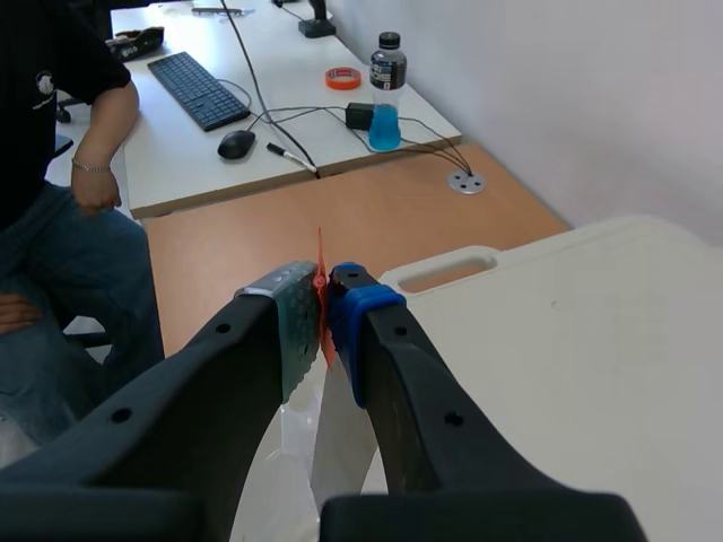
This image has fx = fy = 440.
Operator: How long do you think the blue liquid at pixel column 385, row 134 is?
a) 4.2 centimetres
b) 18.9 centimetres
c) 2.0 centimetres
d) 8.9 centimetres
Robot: d) 8.9 centimetres
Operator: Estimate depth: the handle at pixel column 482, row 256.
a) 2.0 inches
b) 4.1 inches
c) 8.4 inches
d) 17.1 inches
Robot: d) 17.1 inches
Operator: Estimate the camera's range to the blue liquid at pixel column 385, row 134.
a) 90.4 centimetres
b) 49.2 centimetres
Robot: a) 90.4 centimetres
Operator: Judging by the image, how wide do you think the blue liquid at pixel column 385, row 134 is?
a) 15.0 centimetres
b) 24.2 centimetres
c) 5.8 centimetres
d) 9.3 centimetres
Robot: c) 5.8 centimetres
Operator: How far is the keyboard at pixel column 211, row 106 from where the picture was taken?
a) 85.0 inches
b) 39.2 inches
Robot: b) 39.2 inches
